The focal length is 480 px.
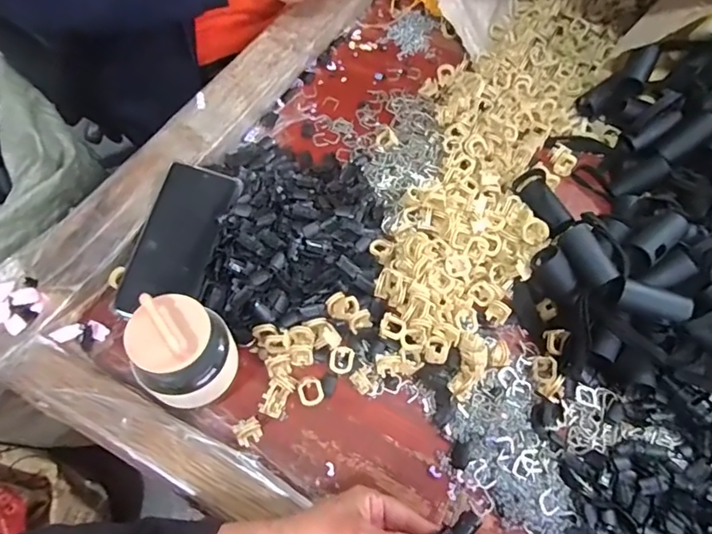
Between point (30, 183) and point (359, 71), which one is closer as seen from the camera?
point (30, 183)

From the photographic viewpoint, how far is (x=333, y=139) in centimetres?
59.0

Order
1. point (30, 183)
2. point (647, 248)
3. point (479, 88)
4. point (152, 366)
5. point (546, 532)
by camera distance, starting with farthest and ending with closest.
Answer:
point (479, 88), point (30, 183), point (647, 248), point (546, 532), point (152, 366)

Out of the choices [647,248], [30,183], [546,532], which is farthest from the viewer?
[30,183]

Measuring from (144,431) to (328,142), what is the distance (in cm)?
37.1

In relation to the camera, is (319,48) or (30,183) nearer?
(30,183)

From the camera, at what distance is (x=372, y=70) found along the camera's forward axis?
65.3 centimetres

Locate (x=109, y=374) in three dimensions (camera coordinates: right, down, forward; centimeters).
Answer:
(-22.0, 9.6, 43.3)

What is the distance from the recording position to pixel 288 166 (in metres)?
0.552

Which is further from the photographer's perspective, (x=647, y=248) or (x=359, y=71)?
(x=359, y=71)

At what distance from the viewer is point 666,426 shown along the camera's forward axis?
44.4 cm

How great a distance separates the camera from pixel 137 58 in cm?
65.4

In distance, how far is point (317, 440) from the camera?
1.409 feet

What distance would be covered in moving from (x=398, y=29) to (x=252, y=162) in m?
0.314

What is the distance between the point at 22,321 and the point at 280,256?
0.794 feet

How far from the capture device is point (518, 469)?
417 mm

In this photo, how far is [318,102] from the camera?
616 millimetres

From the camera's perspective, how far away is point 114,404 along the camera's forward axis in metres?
0.418

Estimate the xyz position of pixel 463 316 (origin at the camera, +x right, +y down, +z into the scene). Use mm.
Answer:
(108, 50, 480)

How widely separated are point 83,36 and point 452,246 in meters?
0.523

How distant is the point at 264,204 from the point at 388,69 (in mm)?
294

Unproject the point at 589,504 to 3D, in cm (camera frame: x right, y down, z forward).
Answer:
(20.0, 20.3, 40.3)
